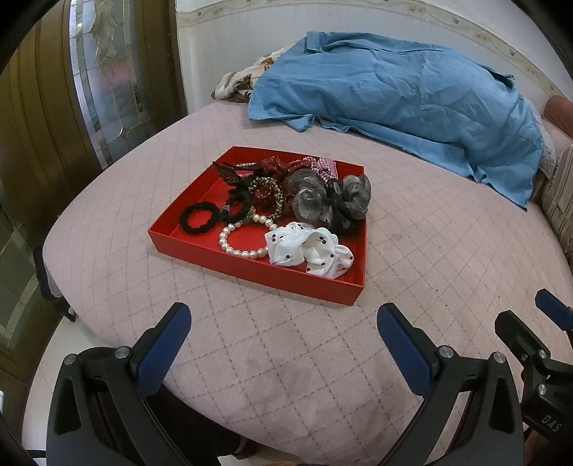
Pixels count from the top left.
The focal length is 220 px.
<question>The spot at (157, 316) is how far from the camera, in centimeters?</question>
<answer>19.0 centimeters</answer>
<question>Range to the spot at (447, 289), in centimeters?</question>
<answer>21.5 centimeters</answer>
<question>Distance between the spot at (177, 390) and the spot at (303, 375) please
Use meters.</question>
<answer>0.115 meters</answer>
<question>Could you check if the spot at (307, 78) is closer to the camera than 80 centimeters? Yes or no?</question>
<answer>Yes</answer>
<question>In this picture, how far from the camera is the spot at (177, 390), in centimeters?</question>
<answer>14.5 centimeters</answer>
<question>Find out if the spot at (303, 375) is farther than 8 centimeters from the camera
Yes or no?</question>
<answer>Yes</answer>
